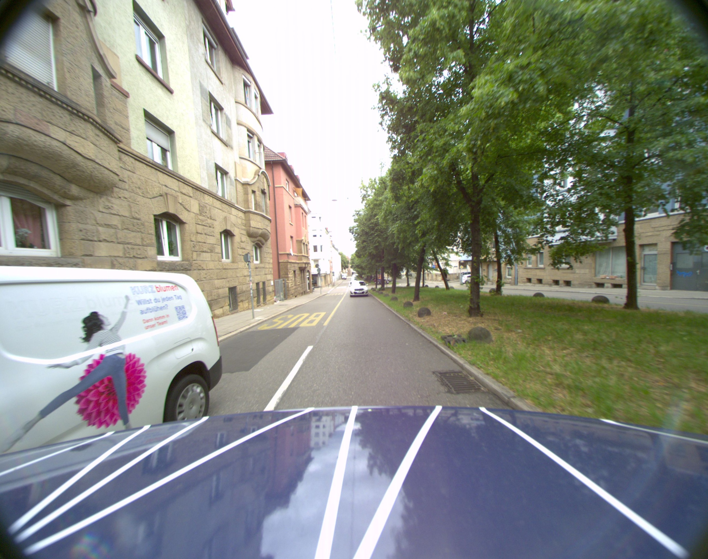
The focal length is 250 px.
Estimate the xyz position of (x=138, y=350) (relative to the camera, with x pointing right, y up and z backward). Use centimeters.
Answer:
(-192, -61, -220)

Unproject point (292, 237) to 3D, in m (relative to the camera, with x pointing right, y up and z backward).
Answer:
(-6.98, 4.96, -27.61)

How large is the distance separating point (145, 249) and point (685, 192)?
14.0 metres

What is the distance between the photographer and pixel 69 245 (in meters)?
5.70

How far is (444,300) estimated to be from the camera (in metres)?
13.3

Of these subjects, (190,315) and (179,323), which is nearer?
(179,323)

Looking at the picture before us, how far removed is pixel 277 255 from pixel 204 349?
2257cm

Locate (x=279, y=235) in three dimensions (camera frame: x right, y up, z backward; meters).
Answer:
(-7.43, 4.62, -24.45)

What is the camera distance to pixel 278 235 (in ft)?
80.0

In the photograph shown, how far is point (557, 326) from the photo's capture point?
5.95 metres

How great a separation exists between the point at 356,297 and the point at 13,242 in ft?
67.1

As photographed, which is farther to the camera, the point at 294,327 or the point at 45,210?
the point at 294,327

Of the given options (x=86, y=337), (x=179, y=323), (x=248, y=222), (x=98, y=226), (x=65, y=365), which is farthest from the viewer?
(x=248, y=222)

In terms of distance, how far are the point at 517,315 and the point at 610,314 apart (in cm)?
262

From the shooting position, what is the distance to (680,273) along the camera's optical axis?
1421cm

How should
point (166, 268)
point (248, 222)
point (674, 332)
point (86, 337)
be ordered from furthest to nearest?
1. point (248, 222)
2. point (166, 268)
3. point (674, 332)
4. point (86, 337)

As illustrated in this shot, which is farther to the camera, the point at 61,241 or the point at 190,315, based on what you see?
the point at 61,241

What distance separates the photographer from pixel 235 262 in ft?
45.1

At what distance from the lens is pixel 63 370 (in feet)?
5.37

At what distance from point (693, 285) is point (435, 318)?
54.2ft

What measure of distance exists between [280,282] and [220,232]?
1044 cm

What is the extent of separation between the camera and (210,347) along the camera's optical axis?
316 centimetres

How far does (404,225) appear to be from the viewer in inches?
550
